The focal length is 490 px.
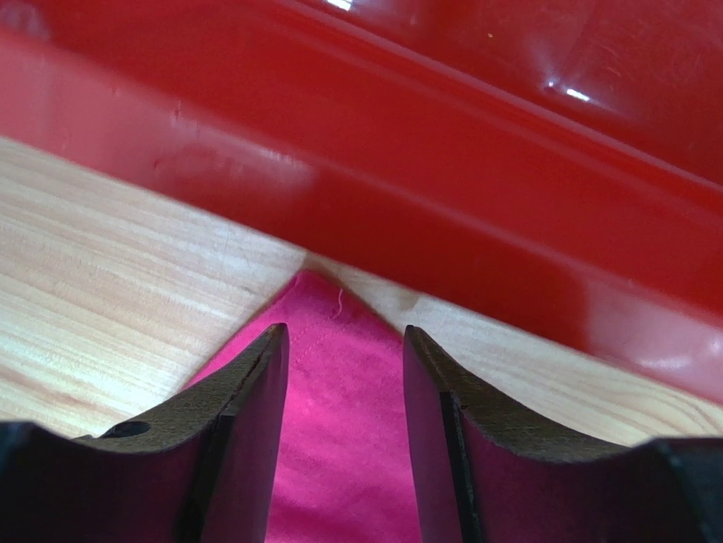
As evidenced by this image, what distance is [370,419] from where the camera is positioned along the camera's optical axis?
0.185 meters

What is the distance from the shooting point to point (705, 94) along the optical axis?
0.122 meters

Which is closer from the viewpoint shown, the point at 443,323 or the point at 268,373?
the point at 268,373

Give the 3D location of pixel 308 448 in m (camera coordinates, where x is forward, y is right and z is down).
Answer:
(0.196, -0.022, 0.071)

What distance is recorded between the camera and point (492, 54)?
121mm

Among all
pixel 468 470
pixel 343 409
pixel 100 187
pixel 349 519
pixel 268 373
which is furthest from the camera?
pixel 349 519

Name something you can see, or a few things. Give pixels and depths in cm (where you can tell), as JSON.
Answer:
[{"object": "red tray", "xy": [494, 204]}, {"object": "shirt", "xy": [346, 453], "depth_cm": 19.5}, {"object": "table", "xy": [29, 283], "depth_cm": 16.6}]

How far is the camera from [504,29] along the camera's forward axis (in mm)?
118

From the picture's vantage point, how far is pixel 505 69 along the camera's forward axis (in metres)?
0.122

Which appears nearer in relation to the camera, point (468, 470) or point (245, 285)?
point (468, 470)

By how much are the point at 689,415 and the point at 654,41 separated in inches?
5.09

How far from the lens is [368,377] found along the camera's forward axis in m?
0.175

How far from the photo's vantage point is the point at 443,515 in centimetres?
8.3

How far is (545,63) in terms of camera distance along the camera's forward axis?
0.121 meters

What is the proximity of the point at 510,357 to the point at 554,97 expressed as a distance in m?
0.085

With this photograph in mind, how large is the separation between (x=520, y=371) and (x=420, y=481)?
0.247ft

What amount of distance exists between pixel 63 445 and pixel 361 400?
0.495 feet

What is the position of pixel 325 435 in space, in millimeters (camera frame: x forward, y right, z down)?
(191, -14, 64)
